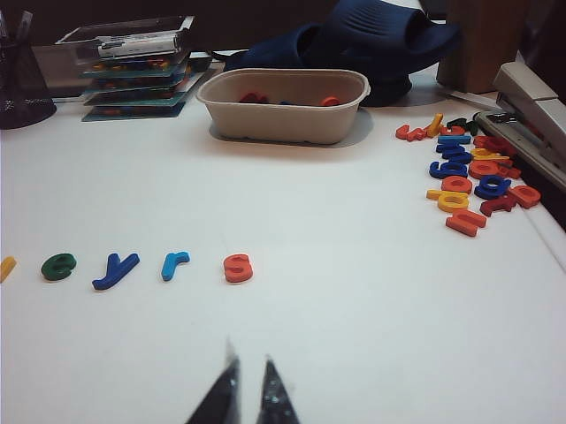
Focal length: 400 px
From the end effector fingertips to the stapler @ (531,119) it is 384mm.
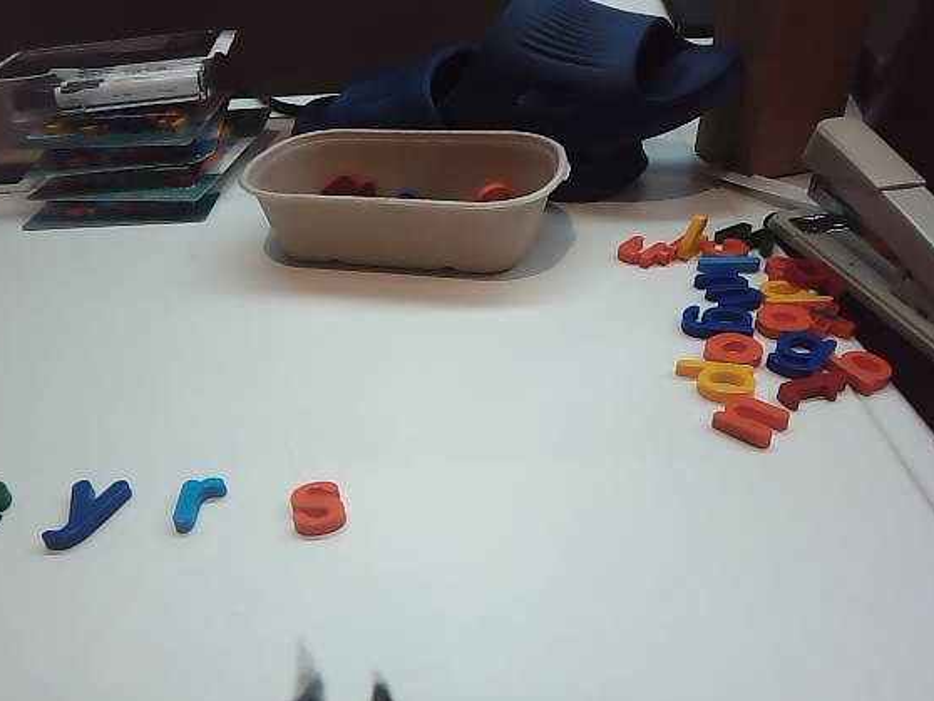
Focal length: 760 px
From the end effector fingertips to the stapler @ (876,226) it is 383mm.
